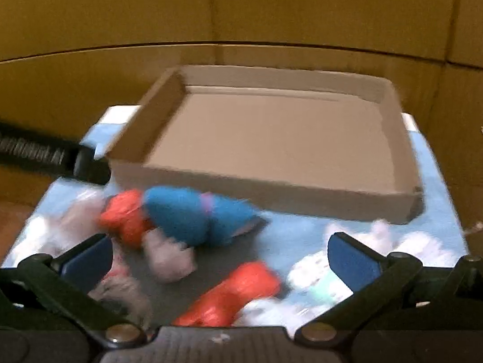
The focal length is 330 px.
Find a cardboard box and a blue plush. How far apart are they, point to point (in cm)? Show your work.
Cardboard box: at (298, 142), depth ~ 40.3 cm
Blue plush: at (191, 216), depth ~ 27.5 cm
Offset across the image ~ 13.8 cm
Depth offset = 40.3 - 27.5 = 12.8 cm
Total distance = sqrt(offset across the image**2 + depth offset**2) = sqrt(13.8**2 + 12.8**2) = 18.8 cm
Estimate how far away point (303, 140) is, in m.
0.40
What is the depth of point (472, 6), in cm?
32.5
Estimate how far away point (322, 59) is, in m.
0.45
